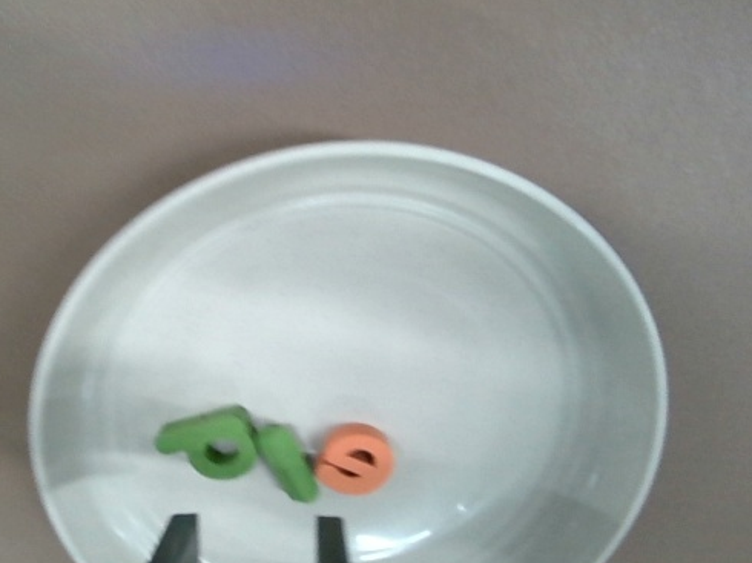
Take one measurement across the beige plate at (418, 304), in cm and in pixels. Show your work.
Actual span ≈ 19.1 cm
Edge pixels: (36, 476), (655, 329)
Span in the image = √((655 − 36)² + (476 − 329)²) = 636 px
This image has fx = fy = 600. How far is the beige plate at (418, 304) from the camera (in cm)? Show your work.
Distance = focal length × actual span ÷ span in the image = 600 × 19.1 ÷ 636 = 18.0 cm
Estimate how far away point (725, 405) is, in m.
0.209
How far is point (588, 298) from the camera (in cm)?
17.5
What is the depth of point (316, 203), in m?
0.170
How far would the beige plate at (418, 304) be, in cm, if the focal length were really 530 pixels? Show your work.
Distance = focal length × actual span ÷ span in the image = 530 × 19.1 ÷ 636 = 15.9 cm
